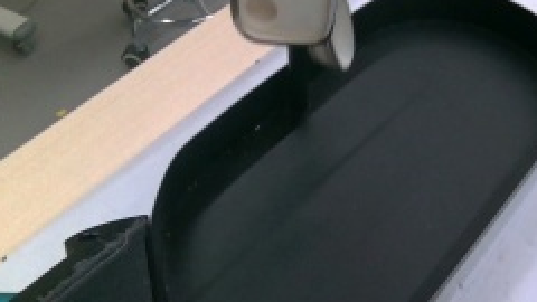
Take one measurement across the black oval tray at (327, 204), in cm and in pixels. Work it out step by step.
Actual size ~ 15.4 cm
Opposite edges: (250, 94), (464, 252)
Size in pixels = sqrt((464 - 250)**2 + (252 - 94)**2) = 266 px
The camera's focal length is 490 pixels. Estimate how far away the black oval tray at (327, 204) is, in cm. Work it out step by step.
Distance from the camera = focal length * actual size / size in pixels = 490 * 15.4 / 266 = 28.4 cm
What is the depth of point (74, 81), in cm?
121.3
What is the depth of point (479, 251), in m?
0.267
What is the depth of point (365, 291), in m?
0.253
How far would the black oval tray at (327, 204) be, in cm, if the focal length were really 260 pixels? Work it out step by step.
Distance from the camera = focal length * actual size / size in pixels = 260 * 15.4 / 266 = 15.1 cm
